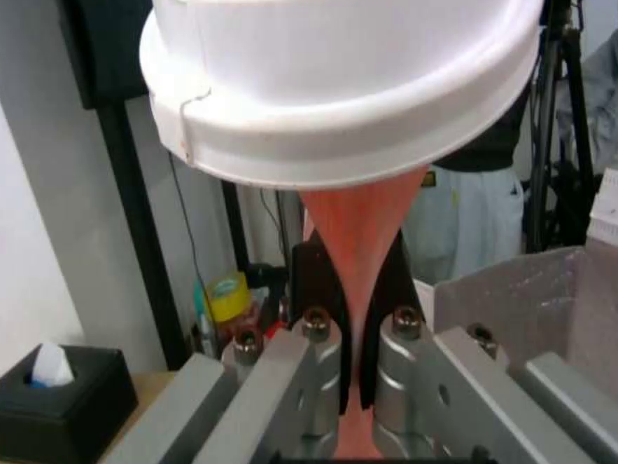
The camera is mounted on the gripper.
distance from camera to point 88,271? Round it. 72cm
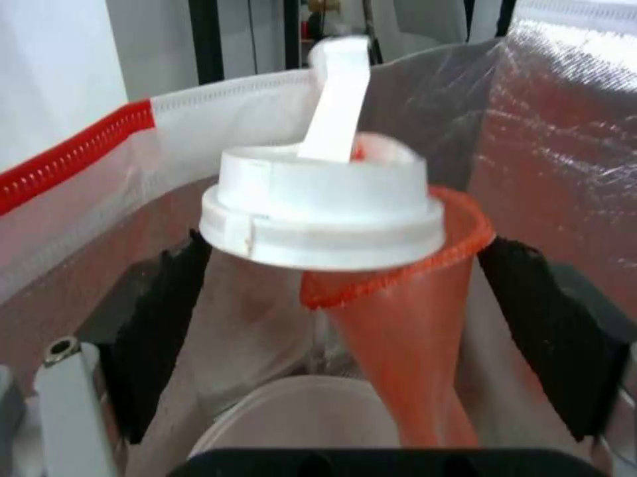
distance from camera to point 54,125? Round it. 65cm
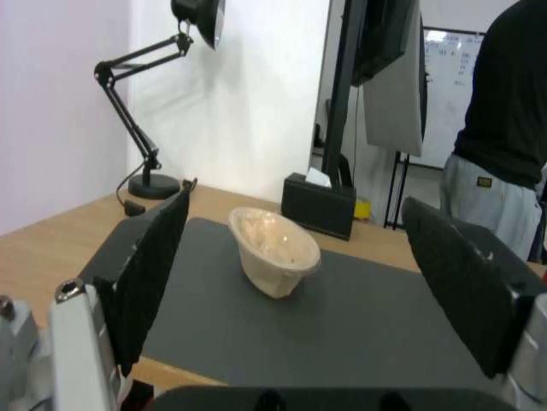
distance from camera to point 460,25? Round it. 260cm
